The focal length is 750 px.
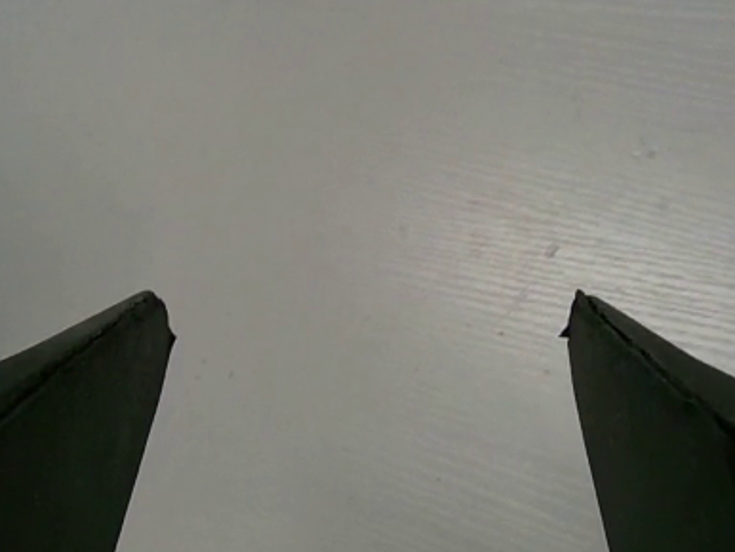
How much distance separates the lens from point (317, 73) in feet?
1.19

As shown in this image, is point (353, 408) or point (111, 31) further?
point (111, 31)

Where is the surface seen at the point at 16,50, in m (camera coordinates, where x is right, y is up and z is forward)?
(-0.209, 0.134, 0.442)

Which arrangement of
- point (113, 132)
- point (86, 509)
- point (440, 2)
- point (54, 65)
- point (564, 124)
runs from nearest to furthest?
point (86, 509) → point (564, 124) → point (440, 2) → point (113, 132) → point (54, 65)

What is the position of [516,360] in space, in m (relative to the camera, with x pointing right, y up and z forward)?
(0.059, -0.033, 0.296)

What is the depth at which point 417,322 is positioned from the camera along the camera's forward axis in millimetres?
314

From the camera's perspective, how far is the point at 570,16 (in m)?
0.32

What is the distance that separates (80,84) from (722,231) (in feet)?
1.11

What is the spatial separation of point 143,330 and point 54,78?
13.34 inches

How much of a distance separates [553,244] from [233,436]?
0.527ft

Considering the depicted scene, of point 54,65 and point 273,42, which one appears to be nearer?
point 273,42

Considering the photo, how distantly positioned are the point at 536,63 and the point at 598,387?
0.23 metres

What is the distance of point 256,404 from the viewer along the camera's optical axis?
332 mm

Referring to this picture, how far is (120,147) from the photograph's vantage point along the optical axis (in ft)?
1.29

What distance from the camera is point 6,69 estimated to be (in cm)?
44.0

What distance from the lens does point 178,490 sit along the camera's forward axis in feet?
1.10

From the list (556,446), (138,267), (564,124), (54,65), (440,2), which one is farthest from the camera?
(54,65)

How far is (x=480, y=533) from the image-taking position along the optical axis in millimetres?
286

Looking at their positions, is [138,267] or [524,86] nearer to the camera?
[524,86]

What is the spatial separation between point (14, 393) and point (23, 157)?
0.36 m

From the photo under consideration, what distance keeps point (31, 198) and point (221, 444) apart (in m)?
0.18

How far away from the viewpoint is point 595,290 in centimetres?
29.1

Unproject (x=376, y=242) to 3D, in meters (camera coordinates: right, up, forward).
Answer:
(0.004, 0.015, 0.330)
